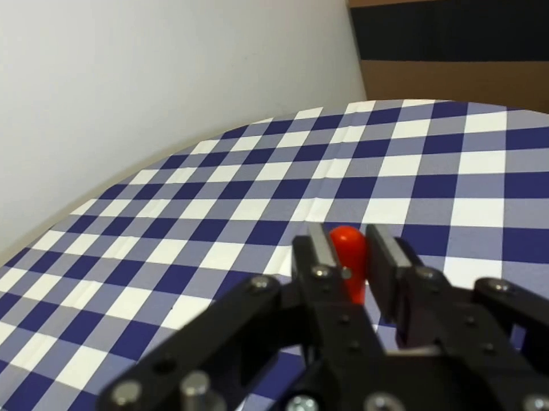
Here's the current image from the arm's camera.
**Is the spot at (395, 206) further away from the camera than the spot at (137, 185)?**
no

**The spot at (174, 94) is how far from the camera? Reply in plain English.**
The distance from the camera to the spot at (174, 94) is 35.1 inches.

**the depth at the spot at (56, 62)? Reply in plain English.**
In this image, the depth of the spot at (56, 62) is roughly 28.3 inches.

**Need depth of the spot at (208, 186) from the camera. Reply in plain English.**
The z-distance from the camera to the spot at (208, 186) is 25.1 inches.

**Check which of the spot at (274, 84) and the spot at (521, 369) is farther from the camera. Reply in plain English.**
Of the spot at (274, 84) and the spot at (521, 369), the one sitting further away is the spot at (274, 84).

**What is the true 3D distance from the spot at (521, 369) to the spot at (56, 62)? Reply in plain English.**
Measured point to point, the spot at (521, 369) and the spot at (56, 62) are 32.0 inches apart.

